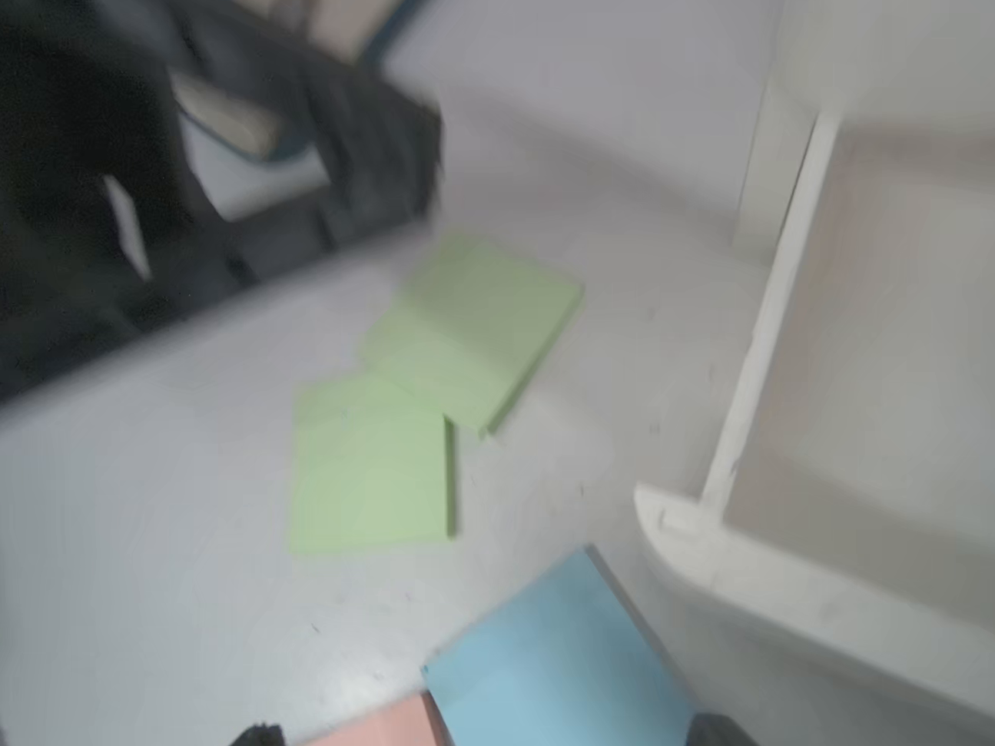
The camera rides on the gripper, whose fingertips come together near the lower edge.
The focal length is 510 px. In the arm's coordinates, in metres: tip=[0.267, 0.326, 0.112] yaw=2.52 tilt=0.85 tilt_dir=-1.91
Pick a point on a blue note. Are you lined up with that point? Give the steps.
Blue note: pixel (555, 684)
Going straight down, the gripper lands at: (532, 686)
Error right in the image ~ 0.008 m
Error up in the image ~ 0.001 m
Image right, in the arm's axes = (cos(yaw), sin(yaw)) = (cos(2.52), sin(2.52)) = (-0.813, 0.582)
Image up, in the arm's axes = (-sin(yaw), cos(yaw)) = (-0.582, -0.813)
Move = error right * image right + error up * image up = 0.008 * (-0.813, 0.582) + 0.001 * (-0.582, -0.813) = (-0.007, 0.004) m
Goal = tip + move = (0.267, 0.326) + (-0.007, 0.004) = (0.260, 0.330) m
Length of the move = sqrt((-0.007)**2 + 0.004**2) = 0.008 m
Lined up (within 0.02 m)? 0.008 < 0.02, so yes
